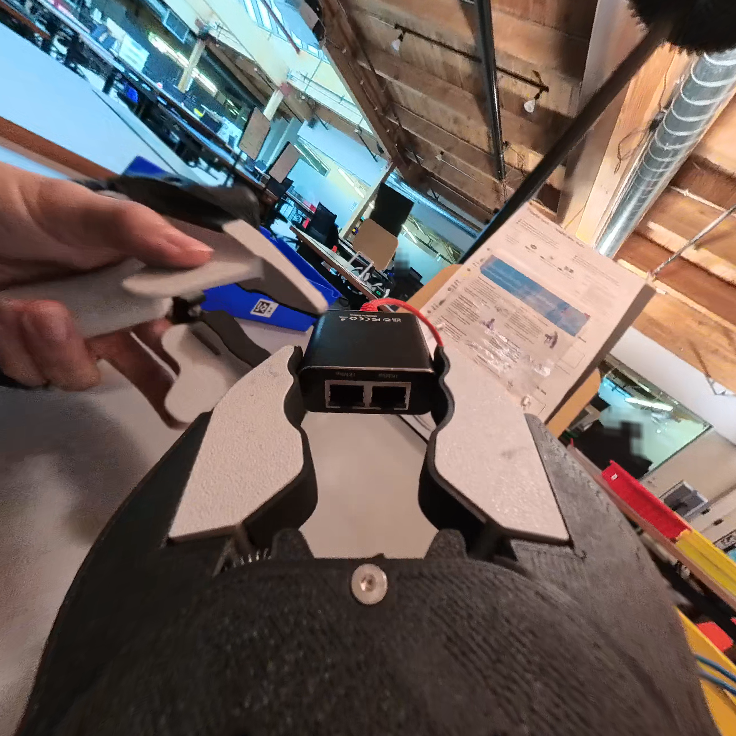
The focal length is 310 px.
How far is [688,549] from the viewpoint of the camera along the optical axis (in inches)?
54.52

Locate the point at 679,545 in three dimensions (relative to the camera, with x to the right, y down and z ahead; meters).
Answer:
(1.419, 0.812, 1.401)

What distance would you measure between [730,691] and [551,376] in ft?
1.222

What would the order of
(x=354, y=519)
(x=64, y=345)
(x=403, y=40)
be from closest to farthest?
(x=64, y=345)
(x=354, y=519)
(x=403, y=40)

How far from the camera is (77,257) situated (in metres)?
0.139

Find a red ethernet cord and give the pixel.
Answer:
(428,323)

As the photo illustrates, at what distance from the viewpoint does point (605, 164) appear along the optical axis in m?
2.929

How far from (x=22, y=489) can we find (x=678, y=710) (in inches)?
9.55

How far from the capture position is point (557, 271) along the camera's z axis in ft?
1.968

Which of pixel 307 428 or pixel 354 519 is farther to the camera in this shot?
pixel 307 428

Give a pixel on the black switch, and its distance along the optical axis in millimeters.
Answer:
[364,359], 117 millimeters

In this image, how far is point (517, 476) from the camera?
2.83 inches

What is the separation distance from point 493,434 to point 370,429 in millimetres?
388

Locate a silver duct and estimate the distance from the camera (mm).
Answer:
[659, 142], 2087 mm

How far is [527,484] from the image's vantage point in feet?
0.229

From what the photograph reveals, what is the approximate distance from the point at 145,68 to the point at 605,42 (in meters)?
5.578

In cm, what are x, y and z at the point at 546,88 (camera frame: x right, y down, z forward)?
(197.3, -306.4, 341.6)

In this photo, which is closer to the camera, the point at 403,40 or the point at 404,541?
the point at 404,541

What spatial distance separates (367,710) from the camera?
0.125 ft

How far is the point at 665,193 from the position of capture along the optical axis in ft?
11.105
